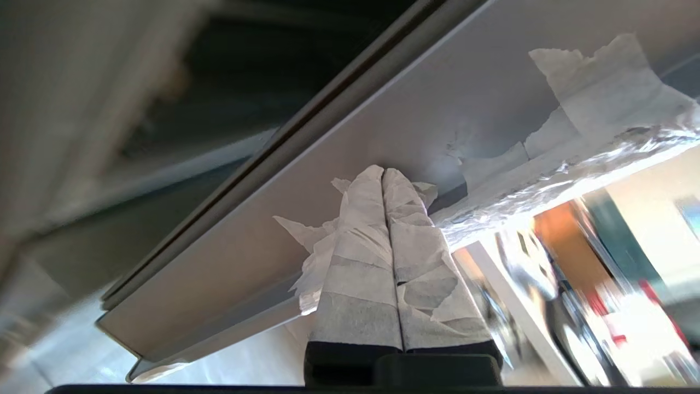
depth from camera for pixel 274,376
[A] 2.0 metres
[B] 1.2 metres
B
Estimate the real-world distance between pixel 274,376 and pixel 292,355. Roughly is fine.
0.1 metres
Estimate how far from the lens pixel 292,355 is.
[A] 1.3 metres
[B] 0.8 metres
A
